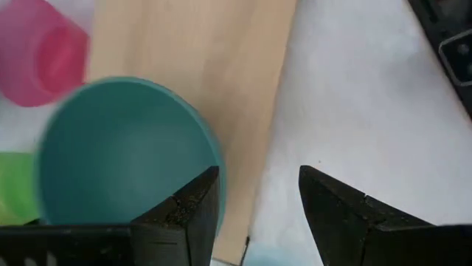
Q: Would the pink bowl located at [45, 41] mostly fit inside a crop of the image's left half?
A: Yes
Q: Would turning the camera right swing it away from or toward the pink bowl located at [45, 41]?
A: Away from
